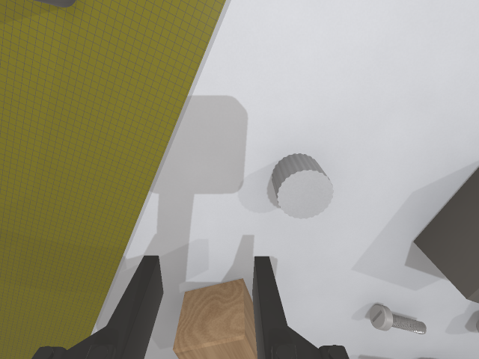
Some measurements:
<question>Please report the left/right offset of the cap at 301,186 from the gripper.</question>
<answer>1.7 in to the right</answer>
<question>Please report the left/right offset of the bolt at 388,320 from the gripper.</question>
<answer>4.3 in to the right</answer>
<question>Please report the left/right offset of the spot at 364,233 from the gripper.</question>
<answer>3.5 in to the right</answer>
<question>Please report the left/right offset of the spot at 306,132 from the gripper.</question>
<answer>1.9 in to the right</answer>
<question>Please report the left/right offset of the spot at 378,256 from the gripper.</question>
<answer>3.9 in to the right</answer>
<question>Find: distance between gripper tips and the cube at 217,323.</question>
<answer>1.7 in</answer>
